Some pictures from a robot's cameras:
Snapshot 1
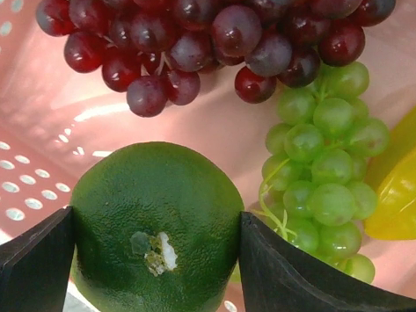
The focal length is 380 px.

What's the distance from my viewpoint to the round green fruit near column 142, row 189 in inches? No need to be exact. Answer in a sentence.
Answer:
Along the camera's viewing axis, the round green fruit near column 142, row 189 is 5 in out.
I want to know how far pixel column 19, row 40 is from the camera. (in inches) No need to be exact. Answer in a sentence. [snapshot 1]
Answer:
The distance between the camera and pixel column 19, row 40 comes out to 8 in.
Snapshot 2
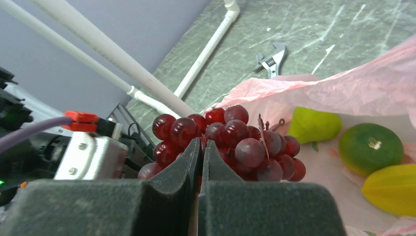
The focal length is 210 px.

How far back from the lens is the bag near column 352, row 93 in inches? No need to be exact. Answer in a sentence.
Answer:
From where the picture was taken, the bag near column 352, row 93 is about 9 in away.
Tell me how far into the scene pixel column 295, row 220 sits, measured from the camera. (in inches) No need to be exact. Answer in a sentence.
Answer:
The camera sees pixel column 295, row 220 at a depth of 1 in.
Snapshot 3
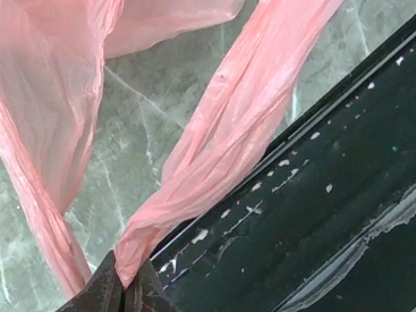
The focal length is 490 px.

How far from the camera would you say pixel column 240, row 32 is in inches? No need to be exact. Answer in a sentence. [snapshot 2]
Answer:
The range from the camera to pixel column 240, row 32 is 24 in.
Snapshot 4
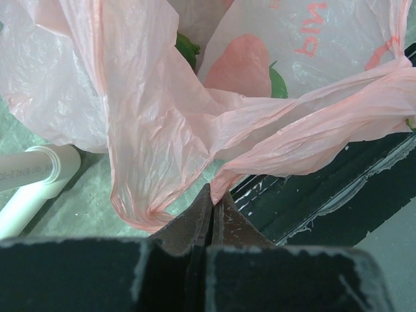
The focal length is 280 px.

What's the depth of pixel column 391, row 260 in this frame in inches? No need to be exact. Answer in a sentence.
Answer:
By my estimate, pixel column 391, row 260 is 11 in from the camera.
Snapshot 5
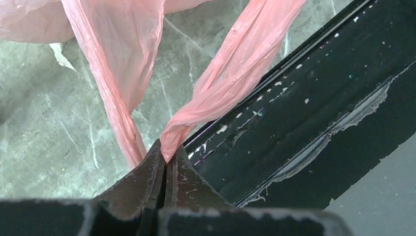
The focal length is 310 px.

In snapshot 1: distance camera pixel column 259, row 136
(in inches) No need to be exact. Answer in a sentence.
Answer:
Measured from the camera, pixel column 259, row 136 is 9 in away.
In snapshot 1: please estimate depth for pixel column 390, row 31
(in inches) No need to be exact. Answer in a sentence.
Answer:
From where the picture was taken, pixel column 390, row 31 is about 8 in away.
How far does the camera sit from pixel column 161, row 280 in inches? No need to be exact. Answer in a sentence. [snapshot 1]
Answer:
From where the picture was taken, pixel column 161, row 280 is about 5 in away.
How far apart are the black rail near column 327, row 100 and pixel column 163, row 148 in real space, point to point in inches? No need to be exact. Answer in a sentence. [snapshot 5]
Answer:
A string stretched from the black rail near column 327, row 100 to pixel column 163, row 148 would measure 7 in.
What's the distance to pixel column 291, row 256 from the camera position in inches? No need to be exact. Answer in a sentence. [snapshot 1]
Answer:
Pixel column 291, row 256 lies at roughly 4 in from the camera.
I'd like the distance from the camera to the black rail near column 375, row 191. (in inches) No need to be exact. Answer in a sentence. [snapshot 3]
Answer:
Looking through the camera, the black rail near column 375, row 191 is about 11 in away.
